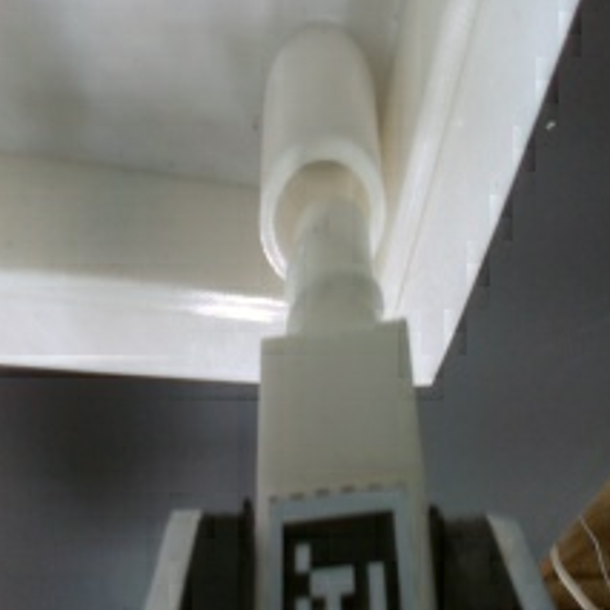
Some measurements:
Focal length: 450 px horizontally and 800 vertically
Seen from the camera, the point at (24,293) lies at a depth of 13 centimeters.
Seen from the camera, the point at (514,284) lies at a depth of 18 centimeters.
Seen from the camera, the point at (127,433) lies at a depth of 22 centimeters.
